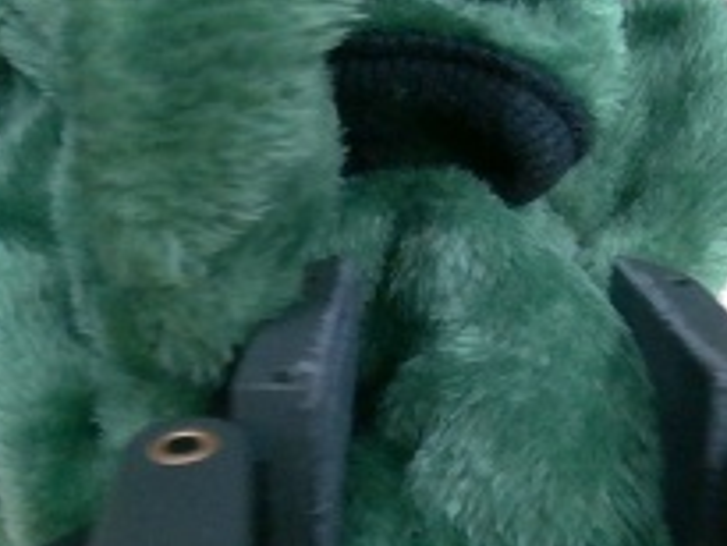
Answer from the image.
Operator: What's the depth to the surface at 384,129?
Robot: The surface at 384,129 has a depth from the camera of 4.0 in.
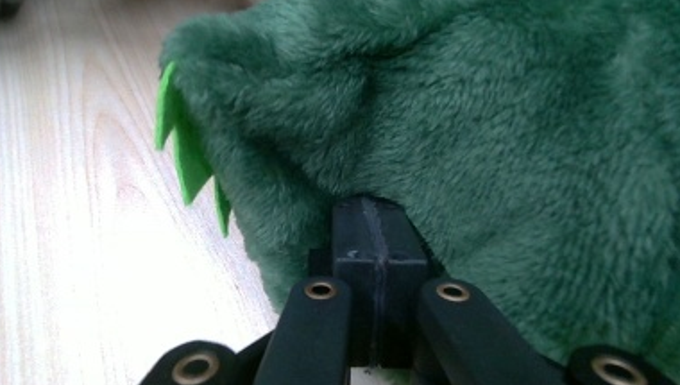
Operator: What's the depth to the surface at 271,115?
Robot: The surface at 271,115 has a depth from the camera of 4.0 in.
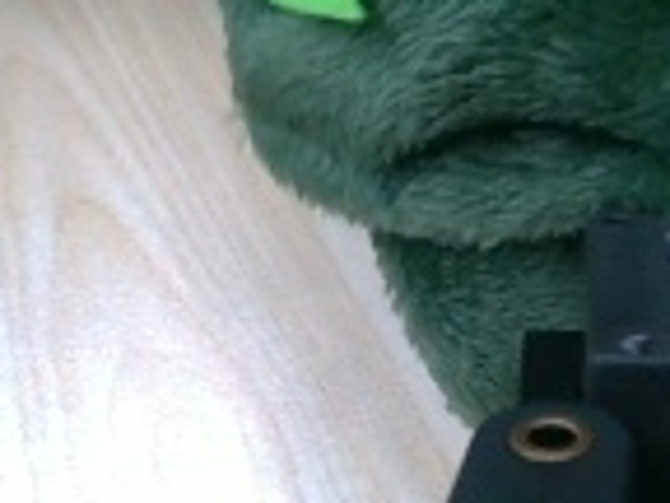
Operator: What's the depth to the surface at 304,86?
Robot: The surface at 304,86 has a depth from the camera of 4.7 in.
